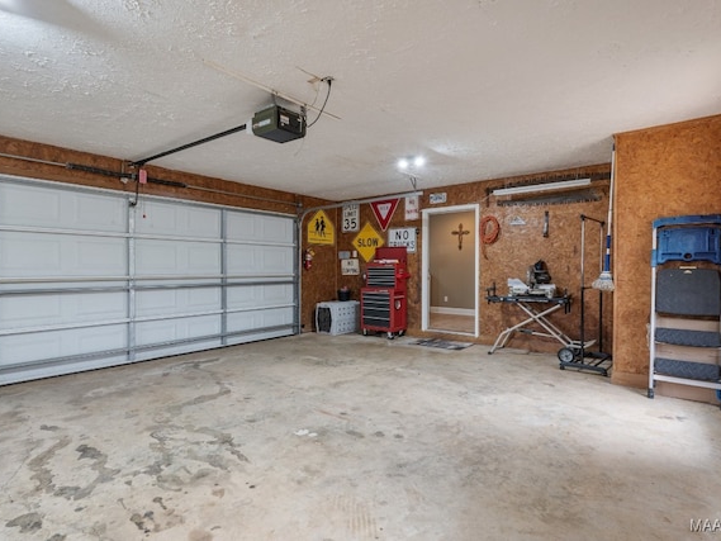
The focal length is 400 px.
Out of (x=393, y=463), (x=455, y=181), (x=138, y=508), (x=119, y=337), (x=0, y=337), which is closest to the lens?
(x=138, y=508)

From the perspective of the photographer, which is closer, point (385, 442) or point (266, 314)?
point (385, 442)

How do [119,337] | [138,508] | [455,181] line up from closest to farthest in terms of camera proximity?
[138,508], [119,337], [455,181]

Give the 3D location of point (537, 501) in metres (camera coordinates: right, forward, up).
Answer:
(0.89, 1.97, -1.15)

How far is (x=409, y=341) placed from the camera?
6388 millimetres

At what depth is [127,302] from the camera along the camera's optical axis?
4980 mm

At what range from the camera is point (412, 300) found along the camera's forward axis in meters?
6.92

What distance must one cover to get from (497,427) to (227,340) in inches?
172

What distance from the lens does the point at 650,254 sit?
3664mm

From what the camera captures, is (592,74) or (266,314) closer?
(592,74)

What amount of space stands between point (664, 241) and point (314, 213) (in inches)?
210

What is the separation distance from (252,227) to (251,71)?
3.88 metres

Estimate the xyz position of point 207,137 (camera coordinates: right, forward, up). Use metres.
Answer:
(-1.57, 4.09, 1.36)

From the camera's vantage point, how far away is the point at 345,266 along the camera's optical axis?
7732 mm

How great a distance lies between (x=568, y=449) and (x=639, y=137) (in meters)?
3.00

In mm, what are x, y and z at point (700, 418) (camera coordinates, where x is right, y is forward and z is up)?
(2610, 3007, -1139)

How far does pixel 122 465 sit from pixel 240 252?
4.13 m

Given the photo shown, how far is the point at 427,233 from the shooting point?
6.77m

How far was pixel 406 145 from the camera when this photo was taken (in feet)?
14.0

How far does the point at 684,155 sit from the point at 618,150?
520 millimetres

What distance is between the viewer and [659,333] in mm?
3414

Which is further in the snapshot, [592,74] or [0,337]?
[0,337]

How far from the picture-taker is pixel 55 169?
4413 millimetres
